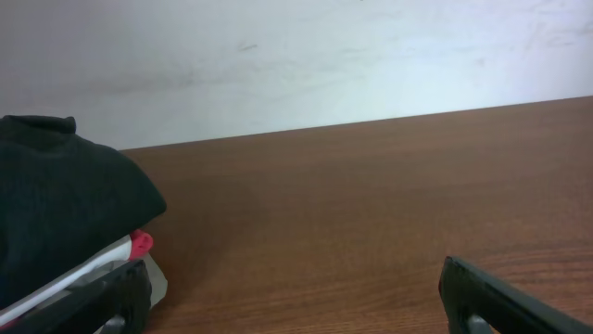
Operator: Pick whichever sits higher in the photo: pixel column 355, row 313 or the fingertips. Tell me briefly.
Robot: In the photo, the fingertips appear higher than pixel column 355, row 313.
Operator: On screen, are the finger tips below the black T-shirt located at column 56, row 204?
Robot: Yes.
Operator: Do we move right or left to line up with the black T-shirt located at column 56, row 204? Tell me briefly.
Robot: Going by the photo, left.
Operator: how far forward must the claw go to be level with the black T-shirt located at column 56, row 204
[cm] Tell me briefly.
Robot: 10.6 cm more.
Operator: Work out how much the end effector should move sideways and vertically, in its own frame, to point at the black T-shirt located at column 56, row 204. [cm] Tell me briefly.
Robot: It's 17.0 cm left and 4.4 cm down.
